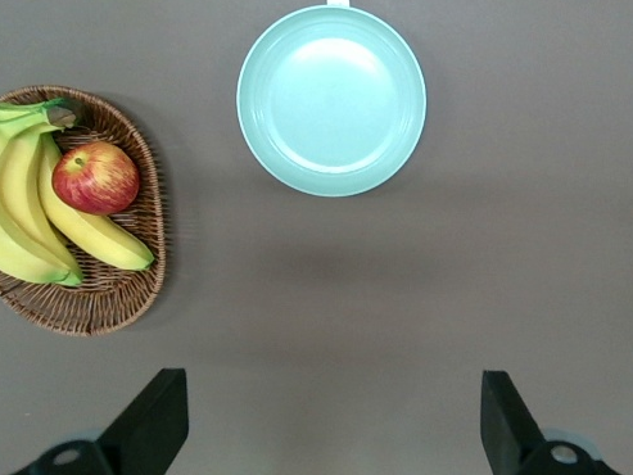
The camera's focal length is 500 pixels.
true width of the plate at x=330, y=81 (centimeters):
19.7
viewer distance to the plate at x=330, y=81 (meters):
0.534
